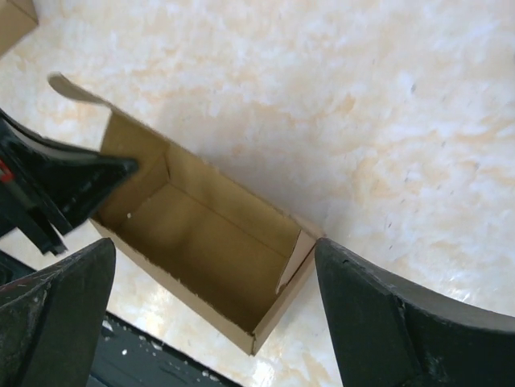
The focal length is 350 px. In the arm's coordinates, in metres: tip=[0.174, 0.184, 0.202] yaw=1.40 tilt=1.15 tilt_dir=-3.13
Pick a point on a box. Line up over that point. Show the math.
Box: pixel (204, 234)
Spot straight below the gripper: (292, 265)
Error right in the picture ≈ -0.085 m
Error up in the picture ≈ 0.031 m
Picture right, in the arm's axes = (cos(yaw), sin(yaw)) = (cos(1.40), sin(1.40)) = (0.170, 0.985)
Picture up, in the arm's axes = (-sin(yaw), cos(yaw)) = (-0.985, 0.170)
Move = error right · picture right + error up · picture up = -0.085 · (0.170, 0.985) + 0.031 · (-0.985, 0.170) = (-0.045, -0.078) m
Goal = tip + move = (0.174, 0.184) + (-0.045, -0.078) = (0.129, 0.106) m
Length of the move = √((-0.045)² + (-0.078)²) = 0.090 m
Lined up to begin with (within 0.02 m)? 0.090 ≥ 0.02, so no
